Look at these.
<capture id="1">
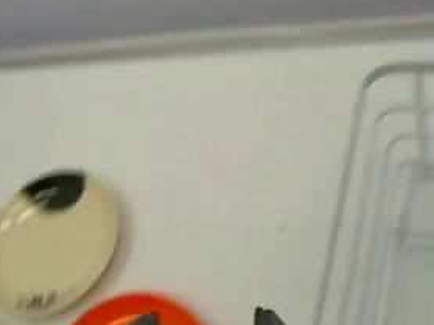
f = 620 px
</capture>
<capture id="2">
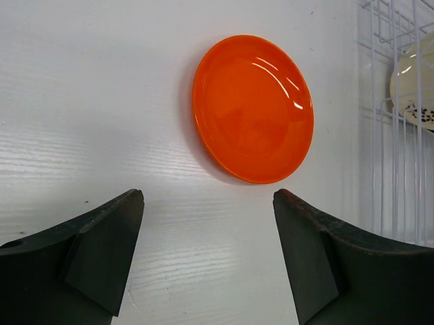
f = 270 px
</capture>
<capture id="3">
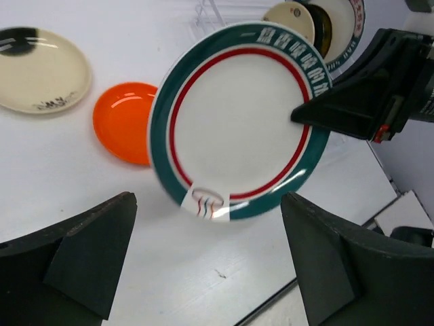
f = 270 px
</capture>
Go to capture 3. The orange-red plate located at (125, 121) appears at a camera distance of 17.1 inches.
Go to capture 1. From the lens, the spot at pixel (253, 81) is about 24.5 inches away.
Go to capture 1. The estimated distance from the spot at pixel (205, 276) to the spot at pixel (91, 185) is 6.6 inches.
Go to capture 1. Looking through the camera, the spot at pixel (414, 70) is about 22.1 inches away.
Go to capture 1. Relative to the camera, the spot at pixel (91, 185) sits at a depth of 24.0 inches.
